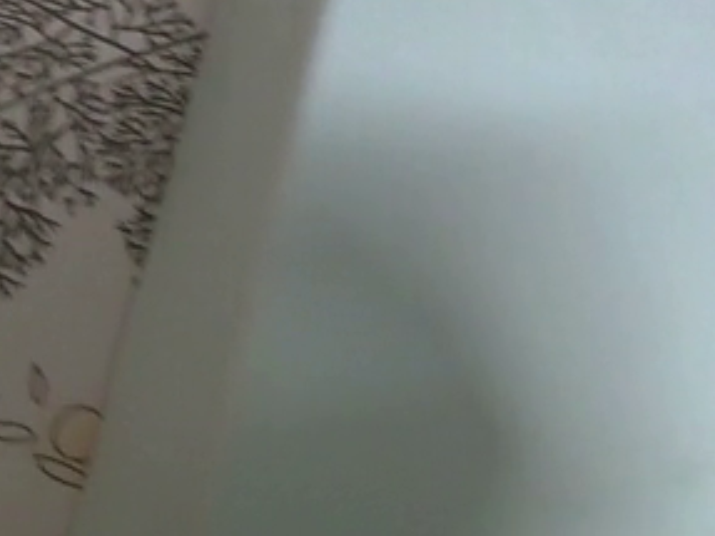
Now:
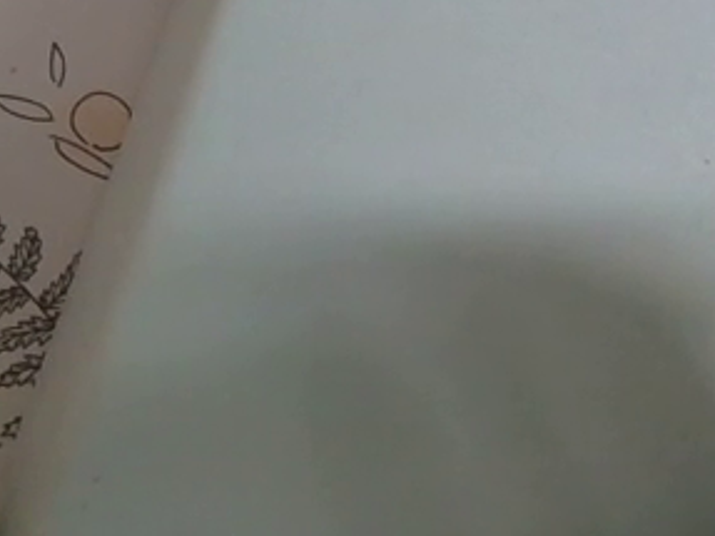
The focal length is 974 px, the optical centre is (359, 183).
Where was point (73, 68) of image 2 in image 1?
[52, 386]
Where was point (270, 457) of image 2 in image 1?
out of view
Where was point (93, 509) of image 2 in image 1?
out of view
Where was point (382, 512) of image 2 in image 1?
out of view
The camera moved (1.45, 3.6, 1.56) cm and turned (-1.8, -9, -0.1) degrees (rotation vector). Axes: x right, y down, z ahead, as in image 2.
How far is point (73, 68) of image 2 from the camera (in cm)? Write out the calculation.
In image 1: (52, 386)
Lens distortion: small
Corrected for the turn = (52, 386) rotated by (1.8, 9, 0.1) degrees = (215, 347)
Disparity in y = 347 − 68 = 279 px
Pixels from centre = 347 − 183 = 164 px
Depth = (focal length × move down − pixels from centre × move ahead) / disparity = (974 × 3.6 − 164 × 1.56) / 279 = (3506.4 − 255.84) / 279 = 3250.56 / 279 = 11.7 cm
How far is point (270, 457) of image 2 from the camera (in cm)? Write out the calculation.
In image 1: out of view, so can't triangulate
Estimated depth ≈ 8.3 cm
